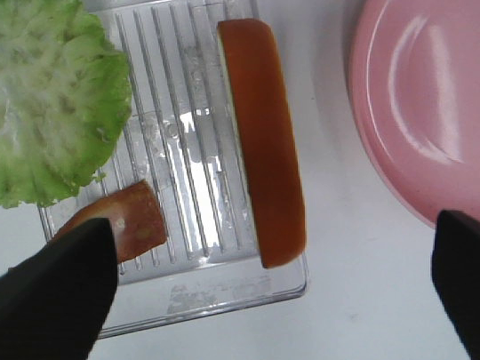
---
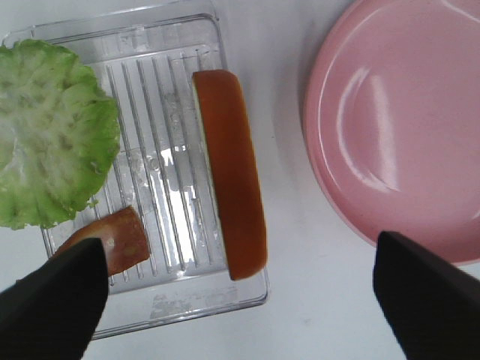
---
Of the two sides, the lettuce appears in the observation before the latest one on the left.
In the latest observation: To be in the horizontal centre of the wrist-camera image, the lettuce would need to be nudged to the right.
